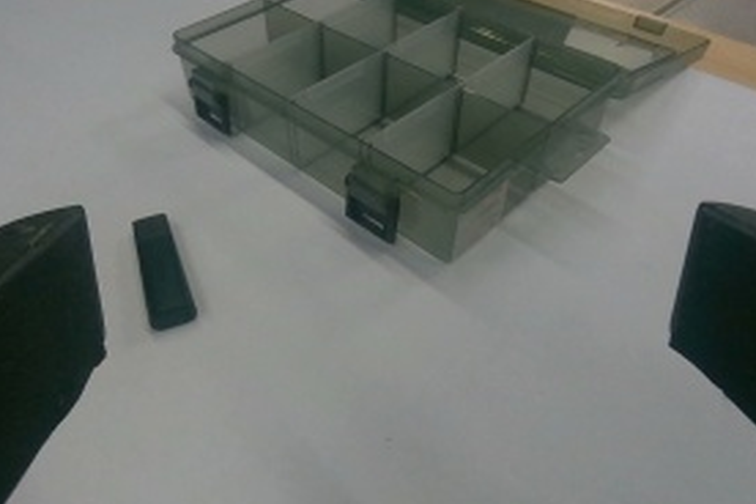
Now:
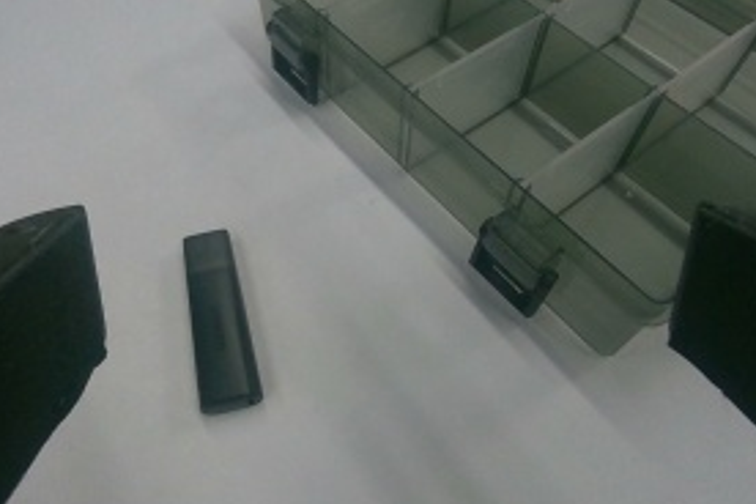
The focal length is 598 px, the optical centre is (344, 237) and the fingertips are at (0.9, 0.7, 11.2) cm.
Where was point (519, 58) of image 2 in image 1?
[371, 84]
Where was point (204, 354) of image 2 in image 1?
[150, 289]
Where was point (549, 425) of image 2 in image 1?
[410, 308]
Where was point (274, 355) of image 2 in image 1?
[205, 289]
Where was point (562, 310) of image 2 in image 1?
[412, 234]
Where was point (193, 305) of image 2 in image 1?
[142, 264]
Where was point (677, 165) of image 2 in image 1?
[490, 146]
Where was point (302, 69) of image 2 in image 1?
[216, 107]
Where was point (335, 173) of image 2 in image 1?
[246, 177]
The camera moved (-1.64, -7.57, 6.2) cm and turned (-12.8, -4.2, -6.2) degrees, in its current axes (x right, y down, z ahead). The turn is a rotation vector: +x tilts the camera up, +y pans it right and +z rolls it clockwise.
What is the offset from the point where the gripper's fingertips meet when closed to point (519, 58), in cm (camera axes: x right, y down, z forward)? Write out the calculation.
In image 1: (371, 84)
Lens distortion: small
Without the rotation = (371, 84) rotated by (12.8, 4.2, 6.2) degrees = (445, -64)
Disparity in y = -64 − 58 = -122 px
Pixels from centre = -64 − 237 = -301 px
Depth = (focal length × move down − pixels from centre × move ahead) ÷ disparity = (598 × (-7.57) − (-301) × 6.2) ÷ (-122) = (-4526.86 − (-1866.2)) ÷ (-122) = -2660.66 ÷ (-122) = 21.8 cm
Right of the camera = (x − centre x) × depth ÷ focal length = (519 − 344) × 21.8 ÷ 598 = 6.4 cm
Down from the camera = (y − centre y) × depth ÷ focal length = (58 − 237) × 21.8 ÷ 598 = -6.5 cm
Offset = (right, down, depth) − fingertips = (6.4, -6.5, 21.8) − (0.9, 0.7, 11.2) = (5.5, -7.2, 10.6) cm
Between the fingers? no
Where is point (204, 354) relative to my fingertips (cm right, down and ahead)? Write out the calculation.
In image 1: (150, 289)
Lens distortion: small
Without the rotation = (150, 289) rotated by (12.8, 4.2, 6.2) degrees = (199, 136)
Disparity in y = 136 − 354 = -218 px
Pixels from centre = 136 − 237 = -101 px
Depth = (focal length × move down − pixels from centre × move ahead) ÷ disparity = (598 × (-7.57) − (-101) × 6.2) ÷ (-218) = (-4526.86 − (-626.2)) ÷ (-218) = -3900.66 ÷ (-218) = 17.9 cm
Right of the camera = (x − centre x) × depth ÷ focal length = (204 − 344) × 17.9 ÷ 598 = -4.2 cm
Down from the camera = (y − centre y) × depth ÷ focal length = (354 − 237) × 17.9 ÷ 598 = 3.5 cm
Offset = (right, down, depth) − fingertips = (-4.2, 3.5, 17.9) − (0.9, 0.7, 11.2) = (-5.1, 2.8, 6.7) cm
Between the fingers? no
